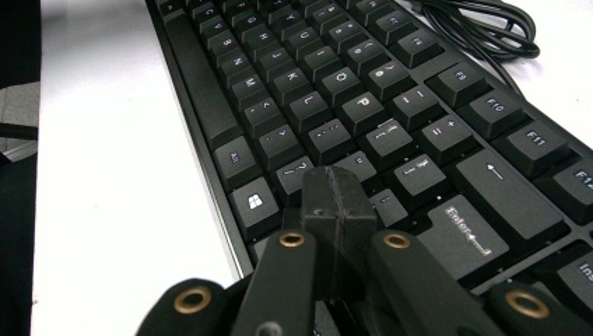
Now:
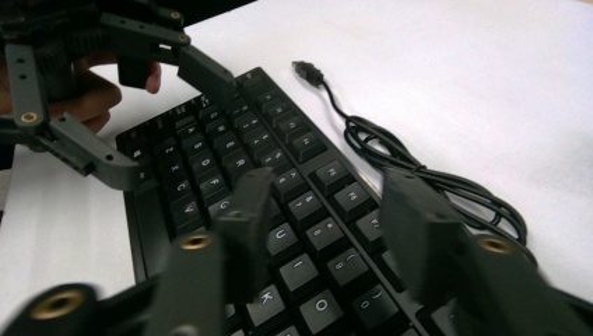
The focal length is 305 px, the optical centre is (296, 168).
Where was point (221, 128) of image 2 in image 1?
out of view
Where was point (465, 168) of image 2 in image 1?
out of view
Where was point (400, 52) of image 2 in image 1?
out of view
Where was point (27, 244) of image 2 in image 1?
[69, 73]
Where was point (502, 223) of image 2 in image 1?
[513, 28]
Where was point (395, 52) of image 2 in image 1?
out of view
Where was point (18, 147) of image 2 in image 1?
[44, 4]
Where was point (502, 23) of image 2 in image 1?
out of view
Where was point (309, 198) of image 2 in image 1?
[331, 8]
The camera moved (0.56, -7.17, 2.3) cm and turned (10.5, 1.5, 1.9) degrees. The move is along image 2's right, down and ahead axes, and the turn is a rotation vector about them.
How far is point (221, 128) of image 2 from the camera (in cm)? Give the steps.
In image 1: out of view, so can't triangulate
Depth ≈ 20.9 cm
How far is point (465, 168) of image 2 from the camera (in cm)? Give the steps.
In image 1: out of view, so can't triangulate
Depth ≈ 17.8 cm
